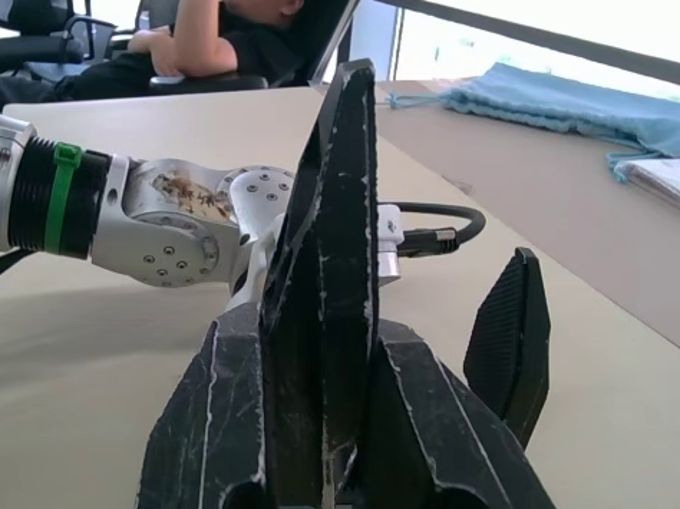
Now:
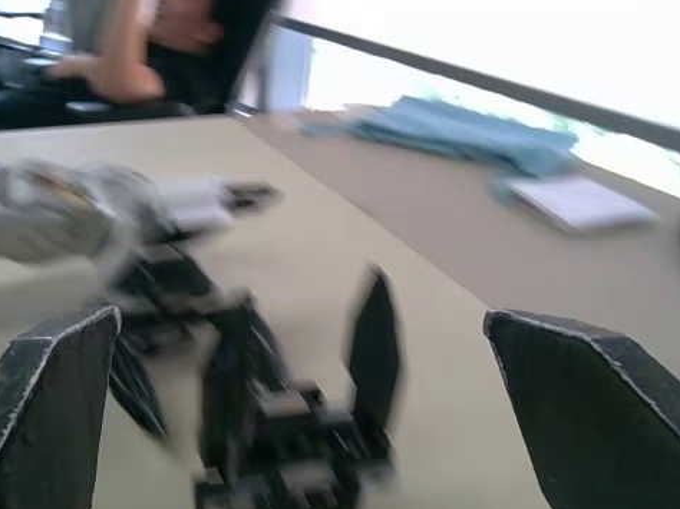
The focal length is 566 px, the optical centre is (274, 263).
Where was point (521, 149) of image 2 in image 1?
[645, 124]
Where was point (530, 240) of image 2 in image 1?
[659, 227]
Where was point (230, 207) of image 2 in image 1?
hidden
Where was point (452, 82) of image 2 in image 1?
[555, 51]
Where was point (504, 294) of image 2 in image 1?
[632, 289]
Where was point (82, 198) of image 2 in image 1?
moved
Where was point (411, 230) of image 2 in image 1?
[516, 212]
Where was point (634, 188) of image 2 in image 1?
out of view
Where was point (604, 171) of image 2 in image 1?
out of view
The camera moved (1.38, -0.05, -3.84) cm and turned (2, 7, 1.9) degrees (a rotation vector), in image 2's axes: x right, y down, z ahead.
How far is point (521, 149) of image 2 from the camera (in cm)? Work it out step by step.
In image 1: (645, 124)
Lens distortion: small
Corrected for the turn = (645, 124) rotated by (-2, -7, -1.9) degrees = (547, 143)
Shift in x = 547 - 521 = 26 px
Pixels from centre = 547 - 274 = 273 px
Depth = (focal length · move right - pixels from centre · move ahead) / shift = (566 · 1.38 - 273 · (-3.84)) / 26 = (781.08 - (-1048.32)) / 26 = 1829.4 / 26 = 70.4 cm
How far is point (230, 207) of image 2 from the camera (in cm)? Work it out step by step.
In image 1: hidden, so can't triangulate
Depth by eye ≈ 37.5 cm
